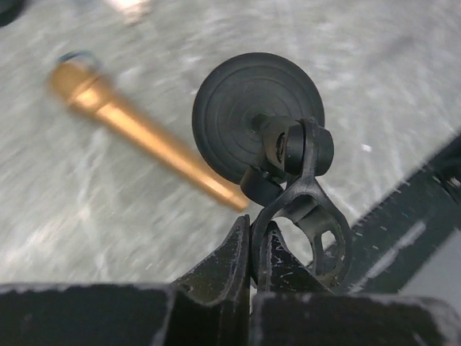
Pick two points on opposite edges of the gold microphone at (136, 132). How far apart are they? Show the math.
Physical span ≈ 21.2 cm
Edge pixels: (56, 68), (225, 204)
Span in the image = √((225 − 56)² + (204 − 68)²) = 217 px
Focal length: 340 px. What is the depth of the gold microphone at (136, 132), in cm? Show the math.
Depth = focal length × physical span ÷ span in the image = 340 × 21.2 ÷ 217 = 33.2 cm
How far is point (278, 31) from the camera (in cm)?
45.6
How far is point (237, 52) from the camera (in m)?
0.433
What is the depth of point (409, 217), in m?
0.502
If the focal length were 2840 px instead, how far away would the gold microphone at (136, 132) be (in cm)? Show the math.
Depth = focal length × physical span ÷ span in the image = 2840 × 21.2 ÷ 217 = 277.5 cm
